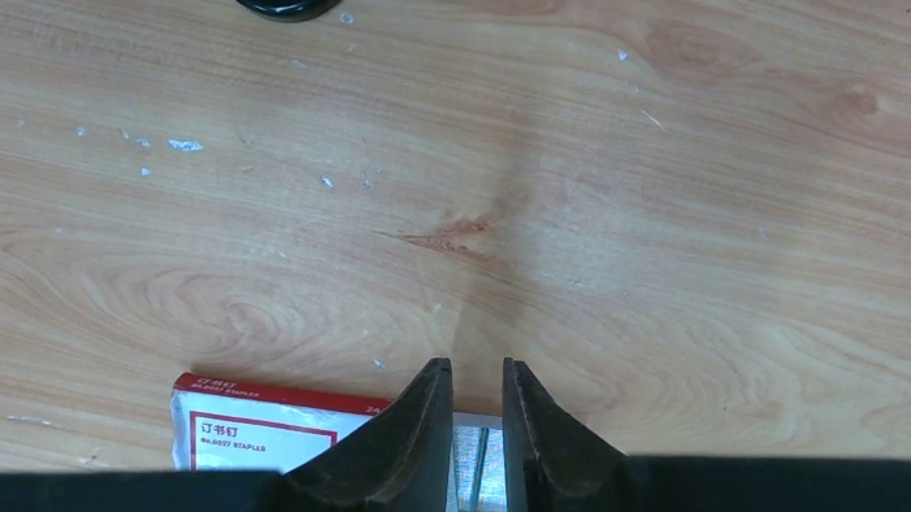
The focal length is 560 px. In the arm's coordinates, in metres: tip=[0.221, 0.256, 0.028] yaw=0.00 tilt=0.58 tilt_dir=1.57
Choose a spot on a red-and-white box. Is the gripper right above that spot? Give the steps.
Red-and-white box: pixel (269, 433)
Spot straight below the gripper: (457, 353)
Gap right in the picture ≈ -0.054 m
Gap up in the picture ≈ -0.019 m
Picture right, in the arm's axes = (cos(yaw), sin(yaw)) = (cos(0.00), sin(0.00)) = (1.000, 0.000)
Picture up, in the arm's axes = (-sin(yaw), cos(yaw)) = (0.000, 1.000)
Move = gap right · picture right + gap up · picture up = -0.054 · (1.000, 0.000) + (-0.019) · (0.000, 1.000) = (-0.054, -0.019) m
Target = tip + move = (0.221, 0.256) + (-0.054, -0.019) = (0.167, 0.237) m
Length of the move = √((-0.054)² + (-0.019)²) = 0.057 m
Lined up (within 0.02 m)? 0.057 ≥ 0.02, so no
